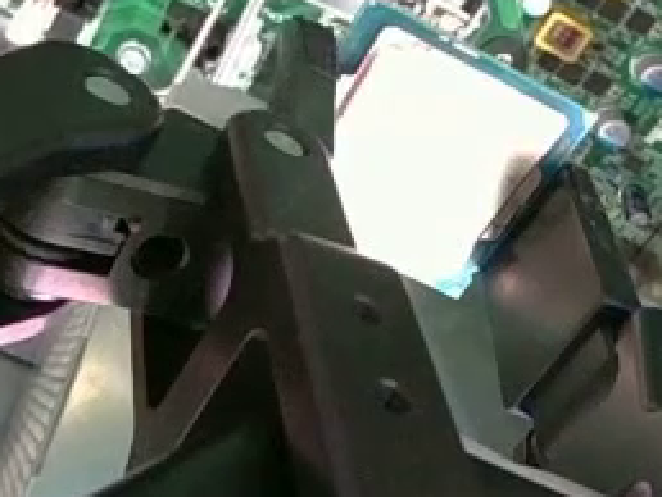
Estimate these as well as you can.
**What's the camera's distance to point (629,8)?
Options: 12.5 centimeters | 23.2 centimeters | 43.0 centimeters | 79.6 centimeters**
23.2 centimeters

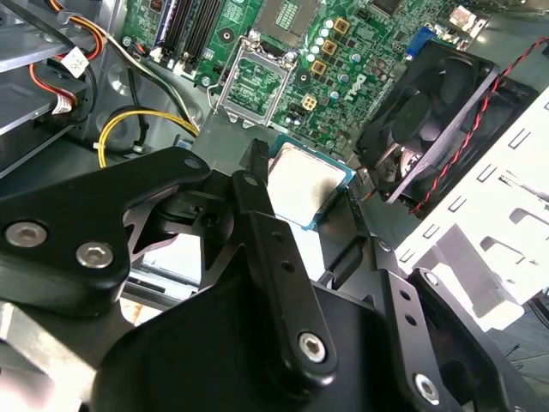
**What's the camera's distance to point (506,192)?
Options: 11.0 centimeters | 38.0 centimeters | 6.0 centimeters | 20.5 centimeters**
38.0 centimeters

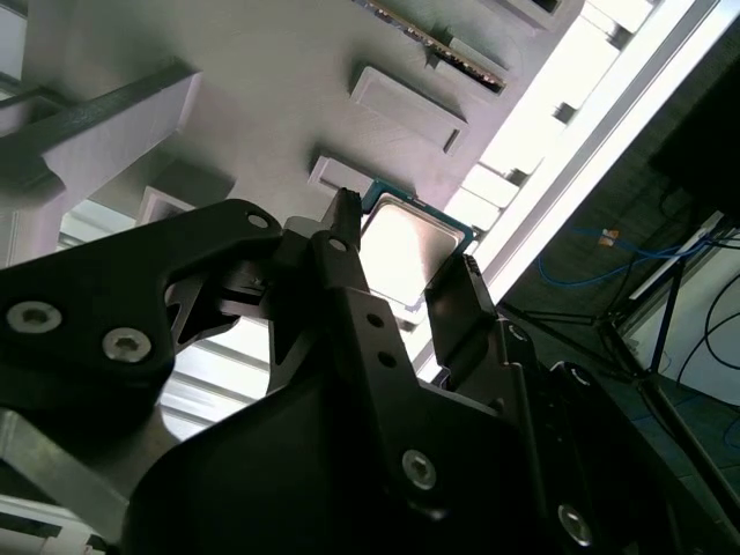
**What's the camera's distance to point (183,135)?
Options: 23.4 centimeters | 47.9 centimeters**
23.4 centimeters

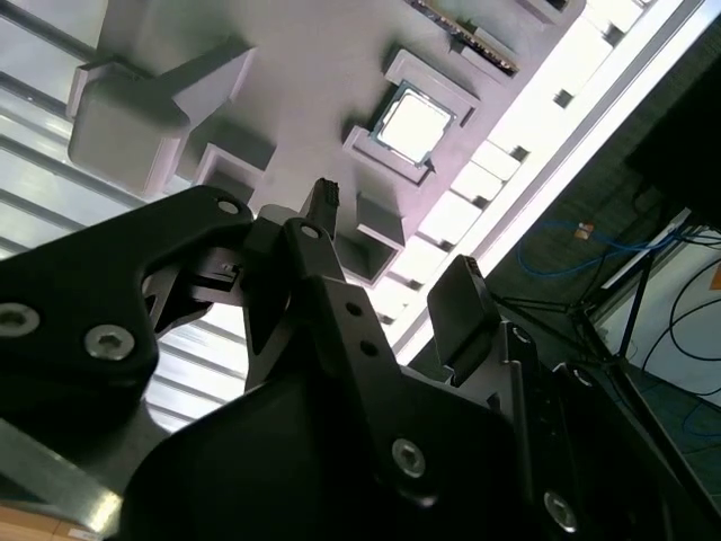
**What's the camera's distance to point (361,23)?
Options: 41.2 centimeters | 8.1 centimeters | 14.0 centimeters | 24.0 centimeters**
24.0 centimeters

